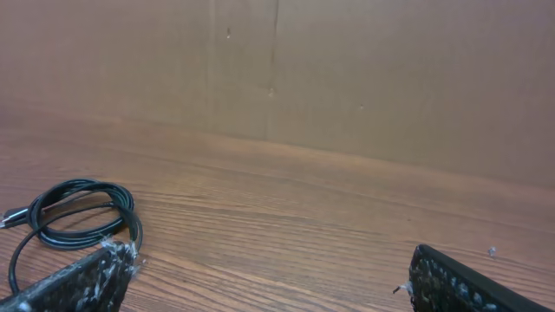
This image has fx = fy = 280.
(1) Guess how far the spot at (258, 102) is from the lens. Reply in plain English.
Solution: Looking through the camera, the spot at (258, 102) is about 62.4 cm away.
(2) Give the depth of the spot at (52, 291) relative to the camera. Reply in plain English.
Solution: In camera coordinates, the spot at (52, 291) has a depth of 6.2 cm.
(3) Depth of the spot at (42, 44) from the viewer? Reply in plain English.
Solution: The camera sees the spot at (42, 44) at a depth of 69.0 cm.
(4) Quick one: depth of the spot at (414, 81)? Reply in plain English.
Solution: The distance from the camera to the spot at (414, 81) comes out to 53.8 cm.
